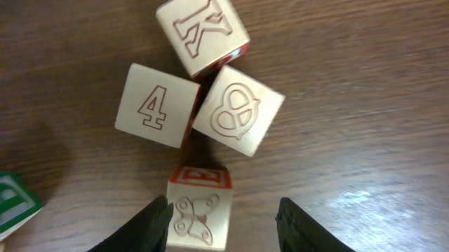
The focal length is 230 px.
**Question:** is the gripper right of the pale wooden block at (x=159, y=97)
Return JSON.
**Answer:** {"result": true}

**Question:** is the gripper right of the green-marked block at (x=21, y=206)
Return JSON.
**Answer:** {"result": true}

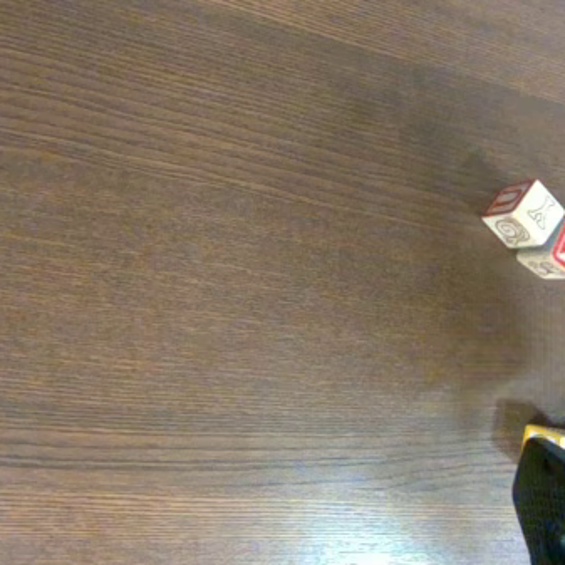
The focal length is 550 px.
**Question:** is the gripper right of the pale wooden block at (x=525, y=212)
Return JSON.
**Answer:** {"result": false}

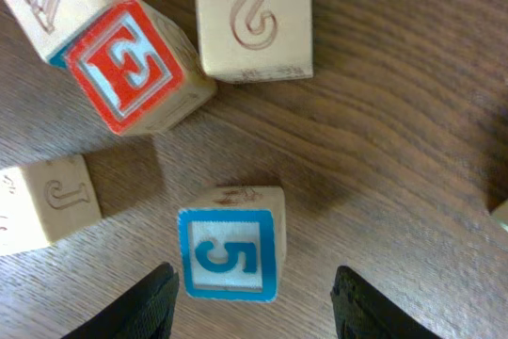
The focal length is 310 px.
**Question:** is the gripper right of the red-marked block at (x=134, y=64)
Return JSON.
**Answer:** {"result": true}

